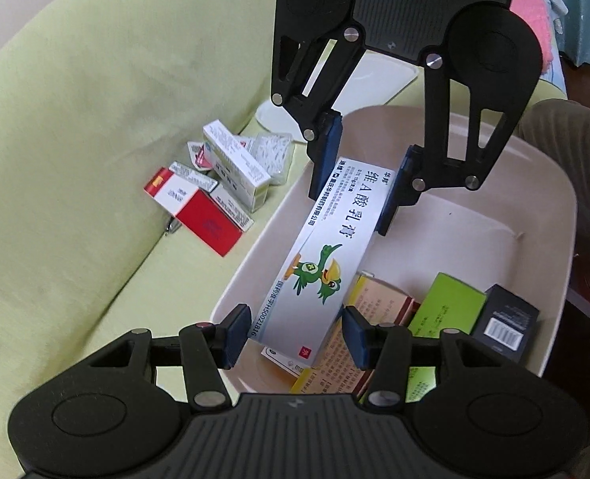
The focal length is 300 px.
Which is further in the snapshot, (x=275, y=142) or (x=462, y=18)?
(x=275, y=142)

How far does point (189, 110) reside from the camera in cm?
43.4

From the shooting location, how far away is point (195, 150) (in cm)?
46.9

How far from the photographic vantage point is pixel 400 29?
108mm

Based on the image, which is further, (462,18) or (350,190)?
(350,190)

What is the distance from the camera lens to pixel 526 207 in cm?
23.0

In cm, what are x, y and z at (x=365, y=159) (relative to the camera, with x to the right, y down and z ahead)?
(7.8, -8.9, 31.6)

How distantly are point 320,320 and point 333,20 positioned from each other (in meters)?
0.152

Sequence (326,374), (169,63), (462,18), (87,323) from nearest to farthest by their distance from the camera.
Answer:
(462,18), (326,374), (169,63), (87,323)

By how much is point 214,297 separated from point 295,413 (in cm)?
35.2

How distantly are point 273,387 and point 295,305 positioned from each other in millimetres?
108

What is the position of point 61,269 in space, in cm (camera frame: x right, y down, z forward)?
(-36.5, 4.5, 35.8)

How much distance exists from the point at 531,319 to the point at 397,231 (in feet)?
0.606

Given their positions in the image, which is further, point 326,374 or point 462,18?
point 326,374

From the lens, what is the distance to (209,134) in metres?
0.373

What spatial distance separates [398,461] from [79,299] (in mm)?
530

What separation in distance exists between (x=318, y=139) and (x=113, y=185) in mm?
352

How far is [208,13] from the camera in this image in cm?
37.8

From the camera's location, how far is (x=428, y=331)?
17.8 centimetres

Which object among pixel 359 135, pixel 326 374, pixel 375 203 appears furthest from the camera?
pixel 359 135

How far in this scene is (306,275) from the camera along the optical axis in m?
0.154

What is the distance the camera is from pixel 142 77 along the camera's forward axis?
35.1 cm

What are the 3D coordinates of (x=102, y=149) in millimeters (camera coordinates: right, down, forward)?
(-278, -130, 350)
